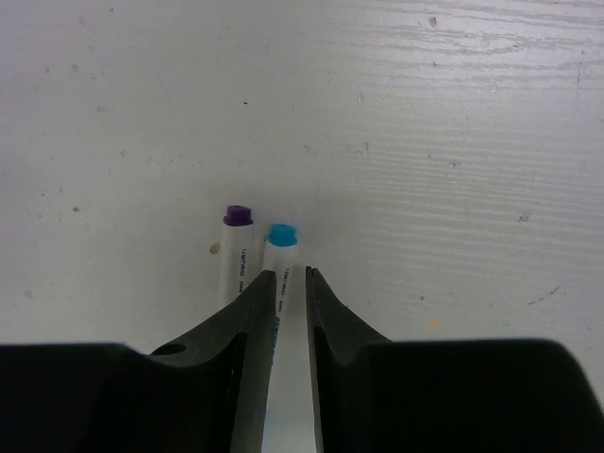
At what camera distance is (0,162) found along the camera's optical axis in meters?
0.174

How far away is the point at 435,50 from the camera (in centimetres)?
13.7

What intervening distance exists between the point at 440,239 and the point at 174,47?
134 millimetres

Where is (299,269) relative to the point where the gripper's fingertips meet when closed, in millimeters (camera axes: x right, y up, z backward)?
(3, 2, -14)

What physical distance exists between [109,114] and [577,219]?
0.196 m

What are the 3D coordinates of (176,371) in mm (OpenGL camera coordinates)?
(-15, -16, -42)

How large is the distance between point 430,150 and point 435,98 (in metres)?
0.019

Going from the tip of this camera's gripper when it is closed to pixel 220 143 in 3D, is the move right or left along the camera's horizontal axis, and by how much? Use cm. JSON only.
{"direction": "left", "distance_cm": 3.0}

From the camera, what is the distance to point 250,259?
0.165m

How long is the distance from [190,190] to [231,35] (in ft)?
0.214

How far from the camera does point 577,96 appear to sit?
0.436 ft

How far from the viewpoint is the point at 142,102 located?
0.517 ft

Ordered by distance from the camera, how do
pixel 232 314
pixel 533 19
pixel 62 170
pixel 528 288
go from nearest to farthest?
pixel 232 314 → pixel 533 19 → pixel 528 288 → pixel 62 170

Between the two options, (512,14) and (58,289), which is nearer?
(512,14)

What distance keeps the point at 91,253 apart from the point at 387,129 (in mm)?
148

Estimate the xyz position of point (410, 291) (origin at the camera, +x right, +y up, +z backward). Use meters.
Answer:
(0.045, -0.026, -0.158)

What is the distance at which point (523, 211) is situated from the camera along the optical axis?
14.4 cm

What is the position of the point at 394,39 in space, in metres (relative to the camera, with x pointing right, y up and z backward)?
(0.034, 0.071, -0.138)

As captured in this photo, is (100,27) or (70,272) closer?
(100,27)

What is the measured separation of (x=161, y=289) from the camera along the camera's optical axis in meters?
0.176

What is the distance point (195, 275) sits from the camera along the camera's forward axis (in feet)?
0.564

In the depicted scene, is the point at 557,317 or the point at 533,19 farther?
the point at 557,317

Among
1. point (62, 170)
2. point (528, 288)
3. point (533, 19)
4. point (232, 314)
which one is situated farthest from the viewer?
point (62, 170)

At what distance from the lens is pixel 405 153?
14.6 centimetres

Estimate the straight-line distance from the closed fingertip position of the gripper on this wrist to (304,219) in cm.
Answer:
2.6

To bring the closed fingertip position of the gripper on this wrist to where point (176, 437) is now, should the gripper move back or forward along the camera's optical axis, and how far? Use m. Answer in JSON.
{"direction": "back", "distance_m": 0.103}
